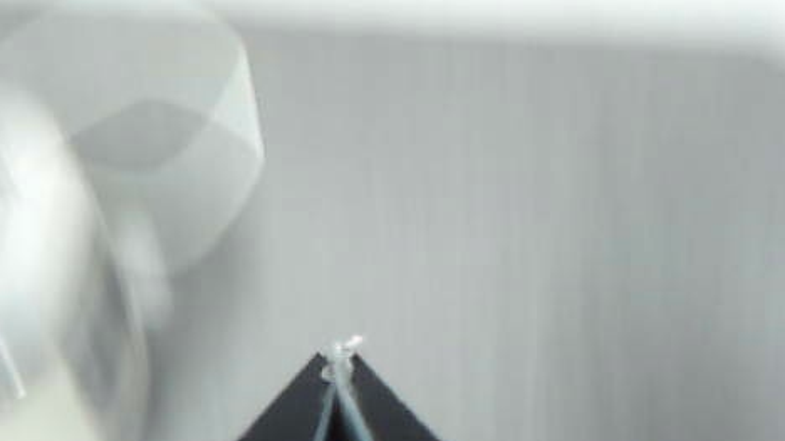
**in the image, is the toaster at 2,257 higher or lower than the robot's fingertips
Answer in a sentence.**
The toaster at 2,257 is higher in the image.

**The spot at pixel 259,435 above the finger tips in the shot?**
No.

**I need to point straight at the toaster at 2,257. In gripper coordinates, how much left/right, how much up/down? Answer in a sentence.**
It's 0.161m left and 0.071m down in the gripper's frame.

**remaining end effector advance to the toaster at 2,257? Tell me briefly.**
0.210m forward.

